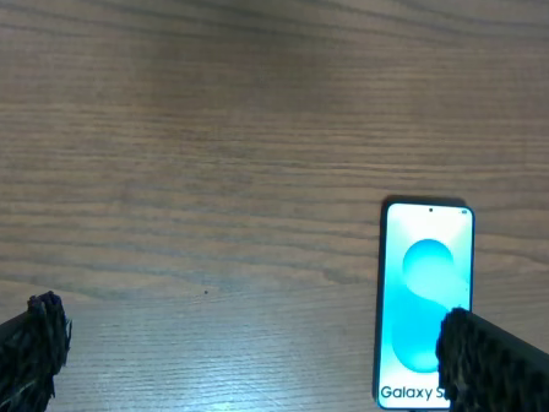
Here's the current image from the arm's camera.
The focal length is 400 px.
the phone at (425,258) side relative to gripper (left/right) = Right
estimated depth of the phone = 0.307 m
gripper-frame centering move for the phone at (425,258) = Right 0.134 m and down 0.109 m
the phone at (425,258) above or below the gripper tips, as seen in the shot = Above
